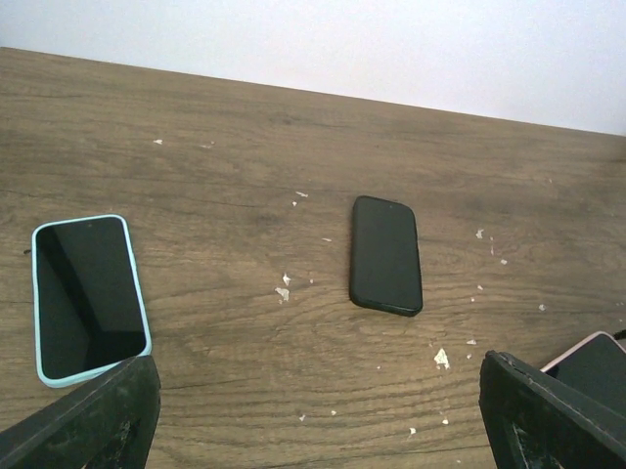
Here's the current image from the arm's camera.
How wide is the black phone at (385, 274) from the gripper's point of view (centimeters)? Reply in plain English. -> A grasp on the black phone at (385, 274) requires a jaw opening of about 7.7 cm.
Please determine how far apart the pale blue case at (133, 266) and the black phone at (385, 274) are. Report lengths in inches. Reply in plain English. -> distance from the pale blue case at (133, 266) to the black phone at (385, 274) is roughly 9.6 in
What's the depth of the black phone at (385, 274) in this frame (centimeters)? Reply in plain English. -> Along the camera's viewing axis, the black phone at (385, 274) is 40.1 cm out.
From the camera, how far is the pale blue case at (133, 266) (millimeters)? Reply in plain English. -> The pale blue case at (133, 266) appears at a camera distance of 338 mm.
